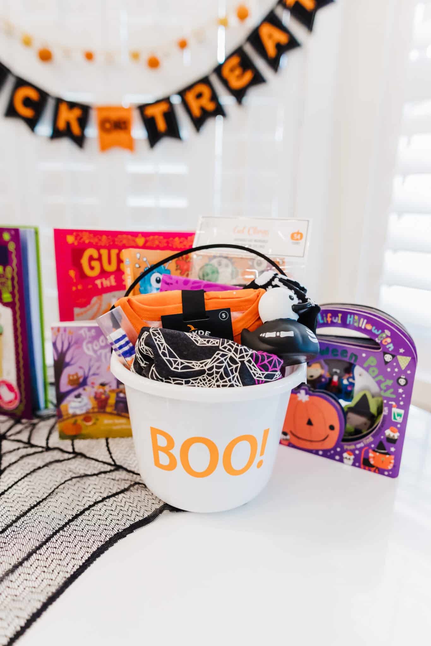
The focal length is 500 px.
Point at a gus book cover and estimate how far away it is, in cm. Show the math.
Location: (101, 266)
Edge pixels: (59, 290), (192, 232)
Size in the image = √((192 - 59)² + (290 - 232)²) = 145 px
Real size ≈ 23.6 cm
Distance from the camera = focal length × real size / size in the image = 500 × 23.6 / 145 = 81.4 cm
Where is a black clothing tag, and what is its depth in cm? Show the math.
Location: (202, 322)
Edge pixels: (161, 319), (231, 325)
Size in the image = √((231 - 161)² + (325 - 319)²) = 70 px
Real size ≈ 9.1 cm
Distance from the camera = focal length × real size / size in the image = 500 × 9.1 / 70 = 65.0 cm
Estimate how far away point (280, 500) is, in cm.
68.1
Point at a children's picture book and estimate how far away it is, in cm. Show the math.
Location: (355, 390)
Edge pixels: (344, 462), (368, 307)
Size in the image = √((368 - 344)² + (462 - 307)²) = 157 px
Real size ≈ 23.6 cm
Distance from the camera = focal length × real size / size in the image = 500 × 23.6 / 157 = 75.2 cm
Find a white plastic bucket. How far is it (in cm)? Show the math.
Location: (205, 438)
Edge pixels: (134, 435), (279, 438)
Size in the image = √((279 - 134)² + (438 - 435)²) = 145 px
Real size ≈ 17.6 cm
Distance from the camera = focal length × real size / size in the image = 500 × 17.6 / 145 = 60.7 cm
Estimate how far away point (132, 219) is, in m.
1.187
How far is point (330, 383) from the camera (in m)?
0.779
